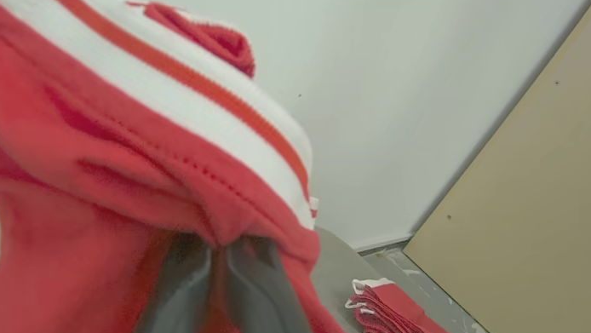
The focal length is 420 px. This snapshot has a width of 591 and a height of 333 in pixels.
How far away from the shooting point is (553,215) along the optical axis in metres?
1.240

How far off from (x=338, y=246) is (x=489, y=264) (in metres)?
0.761

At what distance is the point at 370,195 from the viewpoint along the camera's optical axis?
1.168m

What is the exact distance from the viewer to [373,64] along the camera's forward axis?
85.3 cm

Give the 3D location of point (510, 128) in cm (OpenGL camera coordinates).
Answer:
(62.1, 11.0, -133.5)

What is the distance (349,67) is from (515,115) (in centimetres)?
74.4

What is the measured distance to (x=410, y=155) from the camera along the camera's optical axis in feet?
3.903

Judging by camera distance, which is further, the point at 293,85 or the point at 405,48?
the point at 405,48

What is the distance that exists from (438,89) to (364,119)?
0.826 feet

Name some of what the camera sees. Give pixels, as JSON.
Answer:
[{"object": "garment", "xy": [77, 149]}]

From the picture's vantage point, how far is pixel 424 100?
41.92 inches

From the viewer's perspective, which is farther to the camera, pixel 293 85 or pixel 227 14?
pixel 293 85

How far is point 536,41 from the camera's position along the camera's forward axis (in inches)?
51.49

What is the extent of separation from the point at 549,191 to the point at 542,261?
19.8 centimetres

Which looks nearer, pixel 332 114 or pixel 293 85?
pixel 293 85

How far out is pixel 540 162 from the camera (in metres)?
1.274

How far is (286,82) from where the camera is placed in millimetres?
720

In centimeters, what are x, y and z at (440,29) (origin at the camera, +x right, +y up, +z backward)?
(29.6, 28.4, -93.4)
